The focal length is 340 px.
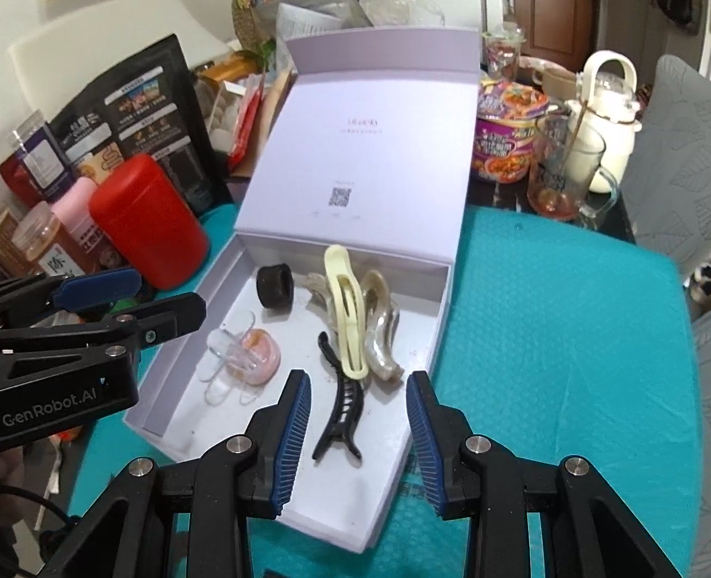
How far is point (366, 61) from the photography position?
12.67 inches

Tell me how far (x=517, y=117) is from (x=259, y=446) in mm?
398

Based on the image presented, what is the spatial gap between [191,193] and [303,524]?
1.331 ft

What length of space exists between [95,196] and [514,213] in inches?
18.72

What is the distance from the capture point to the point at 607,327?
25.1 cm

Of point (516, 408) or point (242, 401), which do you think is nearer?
point (516, 408)

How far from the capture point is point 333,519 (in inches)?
8.31

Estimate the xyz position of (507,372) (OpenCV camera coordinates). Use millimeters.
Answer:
(127, 70, 256)

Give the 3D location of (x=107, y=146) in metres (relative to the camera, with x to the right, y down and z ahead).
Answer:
(-0.322, -0.185, 0.320)

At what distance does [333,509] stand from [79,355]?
8.43 inches

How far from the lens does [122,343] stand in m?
0.096

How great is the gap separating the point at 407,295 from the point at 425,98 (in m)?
0.203

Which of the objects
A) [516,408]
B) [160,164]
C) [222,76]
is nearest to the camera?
[516,408]

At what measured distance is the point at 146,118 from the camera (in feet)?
1.054

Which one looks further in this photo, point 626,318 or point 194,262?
point 194,262

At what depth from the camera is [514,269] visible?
306 millimetres

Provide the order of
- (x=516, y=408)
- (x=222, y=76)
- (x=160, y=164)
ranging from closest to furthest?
(x=516, y=408)
(x=160, y=164)
(x=222, y=76)

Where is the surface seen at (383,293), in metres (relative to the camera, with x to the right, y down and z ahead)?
(0.023, 0.004, 0.272)

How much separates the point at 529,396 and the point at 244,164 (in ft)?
1.331

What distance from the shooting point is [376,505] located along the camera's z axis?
0.698 ft

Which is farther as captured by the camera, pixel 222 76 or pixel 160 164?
pixel 222 76

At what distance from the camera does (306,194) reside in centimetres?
31.4

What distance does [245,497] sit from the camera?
0.209 feet
